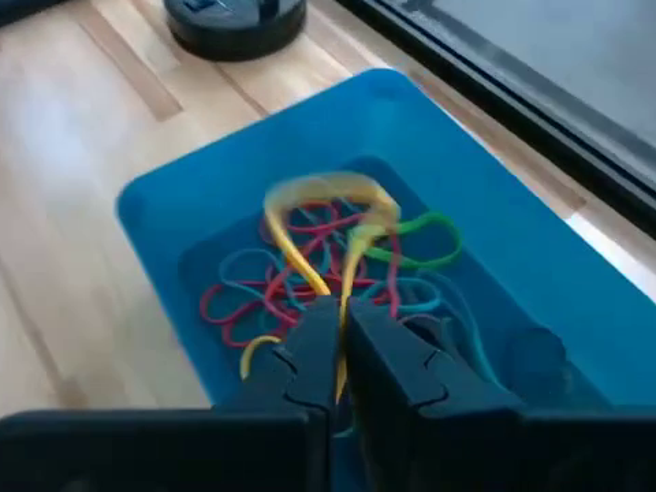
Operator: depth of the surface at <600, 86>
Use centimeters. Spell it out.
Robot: One hundred fifty-eight centimetres.
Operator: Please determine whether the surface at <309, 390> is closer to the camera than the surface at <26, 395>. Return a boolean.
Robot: True
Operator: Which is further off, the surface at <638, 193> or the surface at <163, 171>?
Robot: The surface at <638, 193>.
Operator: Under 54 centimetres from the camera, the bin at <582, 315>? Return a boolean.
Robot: True
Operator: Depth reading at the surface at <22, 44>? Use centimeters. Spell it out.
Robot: Thirty-nine centimetres.
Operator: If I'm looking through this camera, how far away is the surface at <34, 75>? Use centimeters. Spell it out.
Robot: Thirty-seven centimetres.
